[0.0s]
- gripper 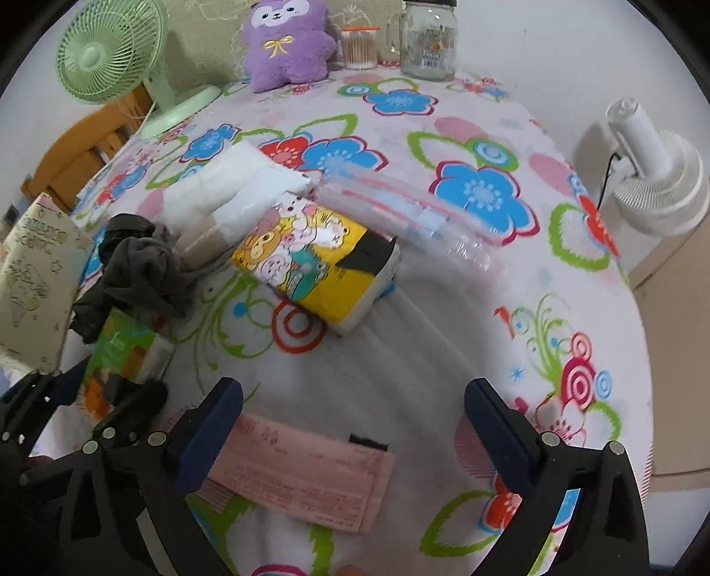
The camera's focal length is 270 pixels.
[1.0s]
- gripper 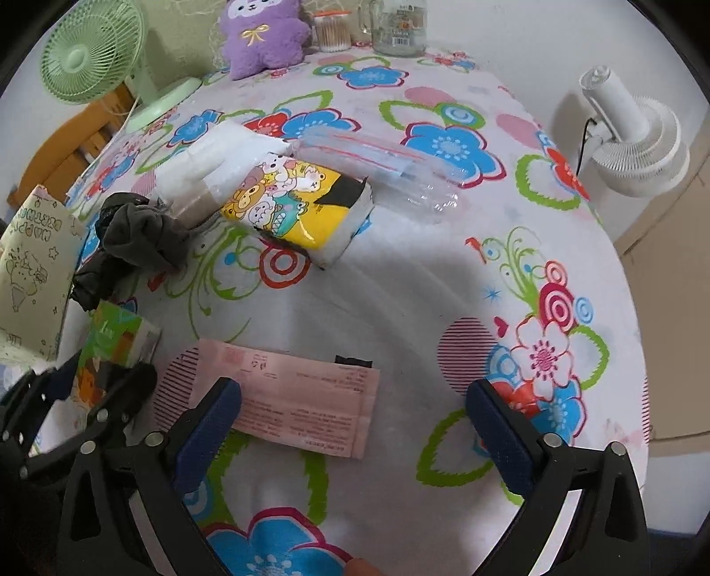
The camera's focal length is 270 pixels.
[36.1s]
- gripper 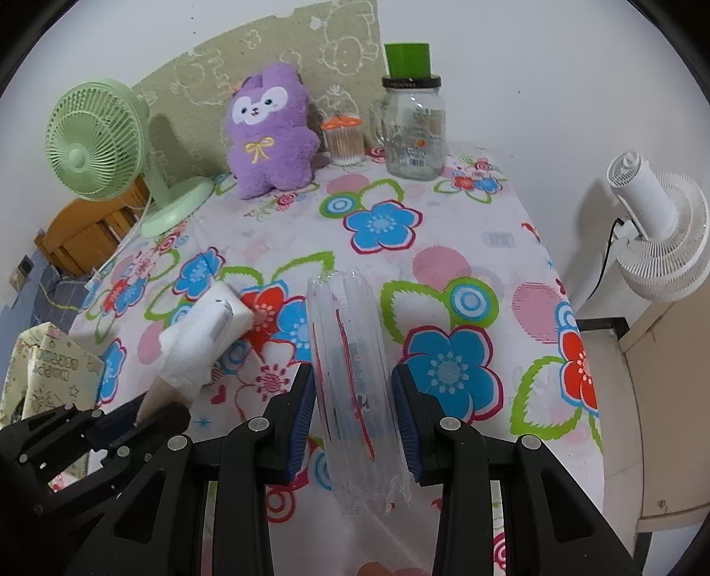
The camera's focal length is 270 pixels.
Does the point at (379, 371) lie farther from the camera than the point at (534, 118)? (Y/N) N
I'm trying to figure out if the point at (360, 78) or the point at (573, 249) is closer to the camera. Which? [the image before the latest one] point at (573, 249)
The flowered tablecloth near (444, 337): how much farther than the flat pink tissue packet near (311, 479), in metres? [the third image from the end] 0.030
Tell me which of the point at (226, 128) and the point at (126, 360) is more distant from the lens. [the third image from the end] point at (226, 128)
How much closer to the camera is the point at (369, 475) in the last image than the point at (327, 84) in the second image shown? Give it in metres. 0.142
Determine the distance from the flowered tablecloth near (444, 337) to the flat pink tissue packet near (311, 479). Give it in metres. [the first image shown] 0.087
